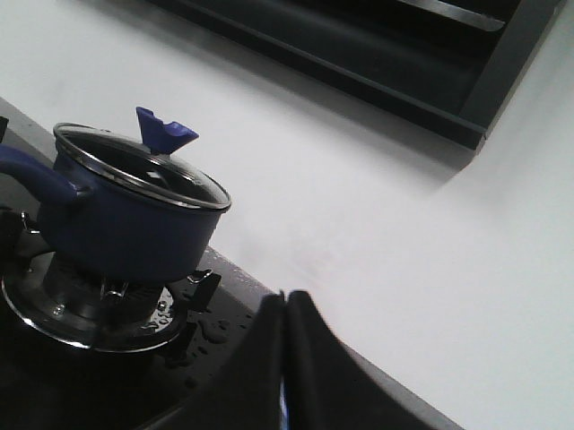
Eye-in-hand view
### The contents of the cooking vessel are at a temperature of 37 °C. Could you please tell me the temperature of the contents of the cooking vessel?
The contents of the cooking vessel are at 37 °C.

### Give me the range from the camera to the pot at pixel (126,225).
Maybe 36.9 cm.

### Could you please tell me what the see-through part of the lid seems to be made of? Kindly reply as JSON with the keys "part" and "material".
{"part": "see-through part of the lid", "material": "glass"}

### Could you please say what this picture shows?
The picture shows a dark blue lidded pot resting on a stove burner in front of a white wall, with a dark shelf or cabinet-like object above and a dark pointed object in the foreground.

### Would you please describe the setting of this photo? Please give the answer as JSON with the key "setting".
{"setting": "a kitchen-like cooking area with a plain white wall behind it"}

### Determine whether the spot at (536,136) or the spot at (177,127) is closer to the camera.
The spot at (177,127) is in front.

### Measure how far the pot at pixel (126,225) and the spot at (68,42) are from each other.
Around 69.8 cm.

